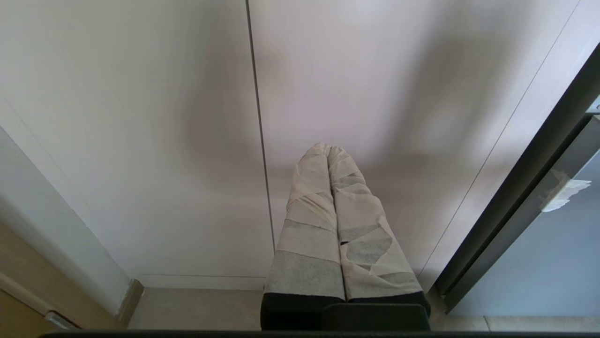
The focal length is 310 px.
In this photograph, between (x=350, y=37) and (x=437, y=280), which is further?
(x=437, y=280)

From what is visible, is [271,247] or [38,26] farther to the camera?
[271,247]

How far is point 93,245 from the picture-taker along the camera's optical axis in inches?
30.91

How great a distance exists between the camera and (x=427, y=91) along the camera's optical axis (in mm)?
499

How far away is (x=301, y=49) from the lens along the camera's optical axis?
1.454 ft

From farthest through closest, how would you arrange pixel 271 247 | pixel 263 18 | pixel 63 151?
pixel 271 247 > pixel 63 151 > pixel 263 18

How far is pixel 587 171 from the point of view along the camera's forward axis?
53.0 centimetres

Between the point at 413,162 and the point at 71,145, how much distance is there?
2.171 feet

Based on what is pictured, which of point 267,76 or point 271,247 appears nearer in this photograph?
point 267,76

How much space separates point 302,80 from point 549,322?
1.21 meters

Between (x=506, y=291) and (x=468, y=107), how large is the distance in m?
0.68

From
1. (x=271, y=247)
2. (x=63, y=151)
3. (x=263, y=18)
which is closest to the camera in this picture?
(x=263, y=18)

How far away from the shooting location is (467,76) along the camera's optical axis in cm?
48.0

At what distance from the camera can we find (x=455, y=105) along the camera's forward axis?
20.40 inches

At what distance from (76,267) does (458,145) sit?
35.30 inches

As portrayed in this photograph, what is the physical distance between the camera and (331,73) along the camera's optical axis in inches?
18.61

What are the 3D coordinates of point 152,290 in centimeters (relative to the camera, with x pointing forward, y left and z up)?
(102.8, 50.4, -39.8)

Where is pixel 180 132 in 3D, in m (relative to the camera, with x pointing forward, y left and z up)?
(0.550, 0.217, 0.074)

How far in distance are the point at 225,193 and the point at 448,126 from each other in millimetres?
470

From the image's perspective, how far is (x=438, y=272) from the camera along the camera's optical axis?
3.254ft

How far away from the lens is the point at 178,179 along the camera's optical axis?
63.8 centimetres

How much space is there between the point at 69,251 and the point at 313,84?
678mm

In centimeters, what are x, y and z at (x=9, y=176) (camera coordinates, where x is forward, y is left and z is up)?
(54.4, 52.5, -0.6)
